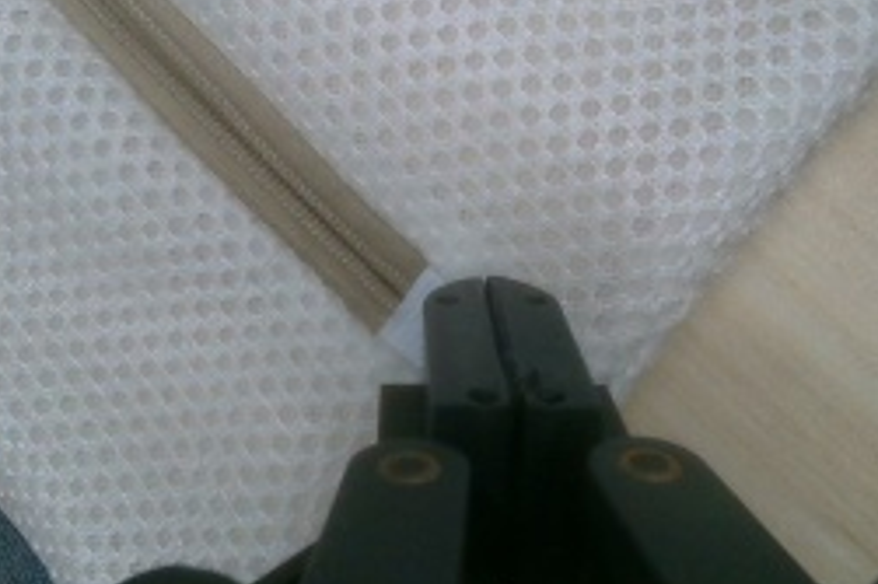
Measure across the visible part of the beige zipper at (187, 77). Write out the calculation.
Physical size ≈ 1.4 cm
Opposite edges: (154, 111), (216, 50)
Size in pixels = √((216 − 154)² + (111 − 50)²) = 87 px
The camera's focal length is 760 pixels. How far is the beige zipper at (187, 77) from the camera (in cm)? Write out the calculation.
Distance from the camera = focal length × physical size / size in pixels = 760 × 1.4 / 87 = 12.2 cm
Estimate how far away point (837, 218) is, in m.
0.102
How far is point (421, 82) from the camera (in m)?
0.115
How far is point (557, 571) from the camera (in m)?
0.076
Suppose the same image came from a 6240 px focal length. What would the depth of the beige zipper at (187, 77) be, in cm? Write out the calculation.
Distance from the camera = focal length × physical size / size in pixels = 6240 × 1.4 / 87 = 100.4 cm
